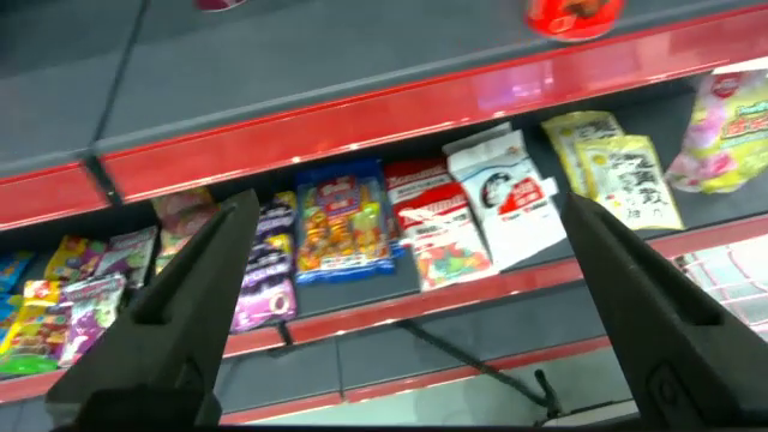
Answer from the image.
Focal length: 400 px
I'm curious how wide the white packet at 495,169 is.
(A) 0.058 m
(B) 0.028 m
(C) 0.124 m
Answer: C
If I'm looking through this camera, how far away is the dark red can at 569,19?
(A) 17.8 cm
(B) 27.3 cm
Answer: B
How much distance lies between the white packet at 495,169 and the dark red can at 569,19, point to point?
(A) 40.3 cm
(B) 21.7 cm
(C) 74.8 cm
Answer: A
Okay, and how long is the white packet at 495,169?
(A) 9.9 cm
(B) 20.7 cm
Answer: B
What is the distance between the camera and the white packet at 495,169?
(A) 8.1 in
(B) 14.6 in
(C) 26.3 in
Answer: C
